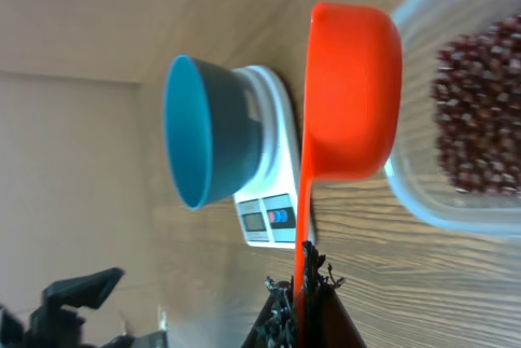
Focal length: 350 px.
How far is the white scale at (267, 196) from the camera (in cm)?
42.0
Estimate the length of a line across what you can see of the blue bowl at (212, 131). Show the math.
Physical size ≈ 13.7 cm
Opposite edges: (204, 62), (221, 198)
Size in pixels = √((221 - 204)² + (198 - 62)²) = 137 px
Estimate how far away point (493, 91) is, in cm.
17.8
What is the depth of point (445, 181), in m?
0.203
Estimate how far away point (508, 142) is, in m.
0.174
